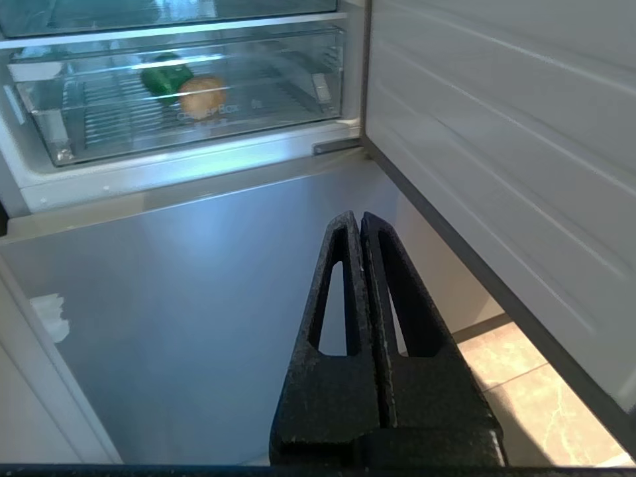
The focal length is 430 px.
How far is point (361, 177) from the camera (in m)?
0.740
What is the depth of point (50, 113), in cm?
57.0
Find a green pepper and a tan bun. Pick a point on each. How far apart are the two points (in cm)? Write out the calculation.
Green pepper: at (165, 77), depth ≈ 62.2 cm
Tan bun: at (203, 96), depth ≈ 65.8 cm
Gap in the image plane ≈ 4.7 cm
Depth gap = 65.8 - 62.2 = 3.6 cm
Straight-line distance = √(gap in the image plane² + depth gap²) = √(4.7² + 3.6²) = 5.9 cm
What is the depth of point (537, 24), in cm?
32.5
